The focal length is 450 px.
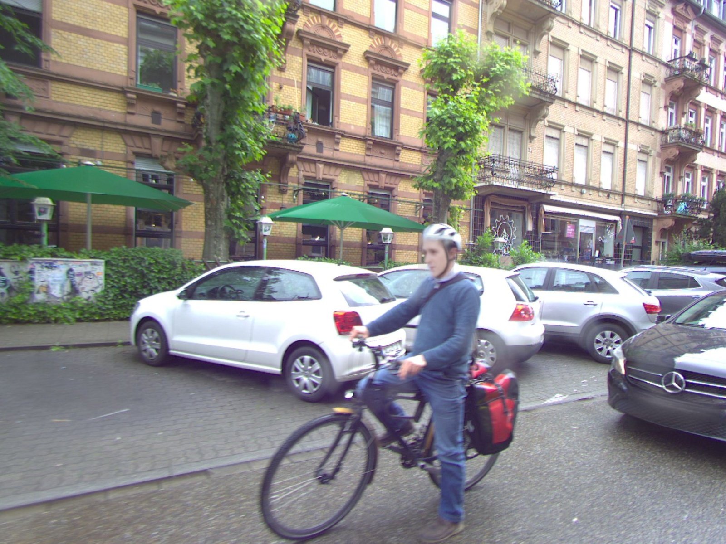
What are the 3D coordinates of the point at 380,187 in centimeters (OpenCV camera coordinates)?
(63, -290, 1603)

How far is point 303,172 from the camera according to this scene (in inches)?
572

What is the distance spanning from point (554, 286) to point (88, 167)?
9.96m

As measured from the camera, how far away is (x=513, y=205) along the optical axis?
61.7 feet

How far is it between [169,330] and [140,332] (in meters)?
0.50

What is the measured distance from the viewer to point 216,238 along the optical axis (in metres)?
10.5

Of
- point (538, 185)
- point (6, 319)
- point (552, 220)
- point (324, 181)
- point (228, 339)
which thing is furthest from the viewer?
point (552, 220)

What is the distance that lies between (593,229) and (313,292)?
23.9 metres

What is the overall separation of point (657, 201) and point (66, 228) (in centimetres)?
2709

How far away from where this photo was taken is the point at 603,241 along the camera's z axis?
22.8 metres

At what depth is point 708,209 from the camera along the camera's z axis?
965 inches

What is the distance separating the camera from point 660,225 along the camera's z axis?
24.8 metres

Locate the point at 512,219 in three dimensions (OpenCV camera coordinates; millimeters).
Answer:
(6659, -2244, 19428)

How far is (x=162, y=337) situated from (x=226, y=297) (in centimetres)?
117

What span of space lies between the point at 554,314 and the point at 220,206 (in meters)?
7.54

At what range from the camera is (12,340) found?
21.6ft

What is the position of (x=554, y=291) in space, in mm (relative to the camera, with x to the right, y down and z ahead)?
(3392, 328, 7725)

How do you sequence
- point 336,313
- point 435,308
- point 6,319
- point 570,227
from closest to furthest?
point 435,308
point 336,313
point 6,319
point 570,227

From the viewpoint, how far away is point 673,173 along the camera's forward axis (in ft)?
81.4

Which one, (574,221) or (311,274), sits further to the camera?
(574,221)

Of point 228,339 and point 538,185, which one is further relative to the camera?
point 538,185

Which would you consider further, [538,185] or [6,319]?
[538,185]

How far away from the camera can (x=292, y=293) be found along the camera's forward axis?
4.96 meters
